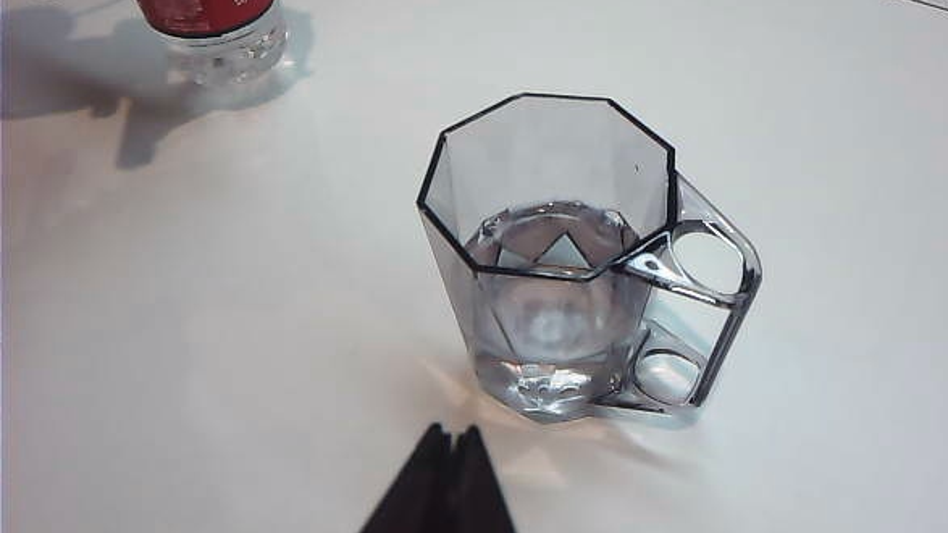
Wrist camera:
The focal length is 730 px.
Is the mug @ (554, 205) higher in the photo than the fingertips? yes
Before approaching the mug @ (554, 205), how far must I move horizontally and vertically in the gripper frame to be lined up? right: 1.6 centimeters; down: 7.5 centimeters
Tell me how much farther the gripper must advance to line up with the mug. roughly 17.0 centimeters
